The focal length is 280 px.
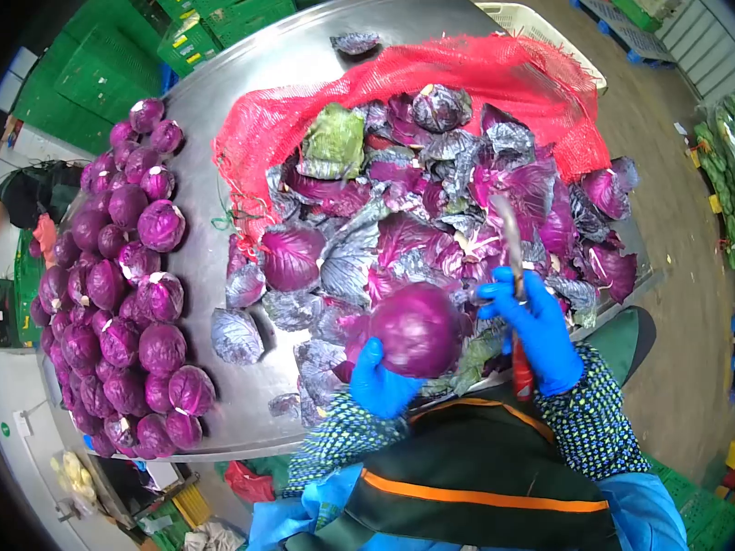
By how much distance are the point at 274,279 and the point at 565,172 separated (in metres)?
0.536

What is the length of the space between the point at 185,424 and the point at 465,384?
1.938 feet

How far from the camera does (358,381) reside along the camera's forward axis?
0.279m

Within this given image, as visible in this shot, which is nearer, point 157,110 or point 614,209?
point 614,209

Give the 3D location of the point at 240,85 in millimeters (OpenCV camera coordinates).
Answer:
(-393, -561, 637)

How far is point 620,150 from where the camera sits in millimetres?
1236

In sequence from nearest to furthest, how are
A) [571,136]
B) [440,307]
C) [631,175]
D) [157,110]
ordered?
[440,307]
[571,136]
[631,175]
[157,110]

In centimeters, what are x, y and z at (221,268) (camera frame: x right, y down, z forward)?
(-31.9, -1.4, 55.5)

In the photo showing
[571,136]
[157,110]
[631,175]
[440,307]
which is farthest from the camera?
[157,110]

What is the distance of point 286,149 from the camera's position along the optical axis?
0.442 m

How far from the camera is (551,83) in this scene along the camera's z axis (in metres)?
0.440

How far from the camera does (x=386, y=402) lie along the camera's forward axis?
0.947 ft

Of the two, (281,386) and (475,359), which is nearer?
(475,359)

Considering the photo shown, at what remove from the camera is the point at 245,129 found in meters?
0.425

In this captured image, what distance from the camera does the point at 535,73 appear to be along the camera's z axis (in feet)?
1.464

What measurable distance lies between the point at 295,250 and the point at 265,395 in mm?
302

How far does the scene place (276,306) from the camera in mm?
493

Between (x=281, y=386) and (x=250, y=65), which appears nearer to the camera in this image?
(x=281, y=386)

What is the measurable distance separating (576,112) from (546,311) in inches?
21.16

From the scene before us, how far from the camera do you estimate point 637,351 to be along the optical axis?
331 millimetres

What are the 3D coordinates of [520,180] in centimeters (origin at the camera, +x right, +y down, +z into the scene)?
(23.2, -14.7, 36.9)

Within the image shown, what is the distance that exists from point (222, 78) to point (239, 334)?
753mm

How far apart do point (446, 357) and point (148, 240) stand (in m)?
0.620
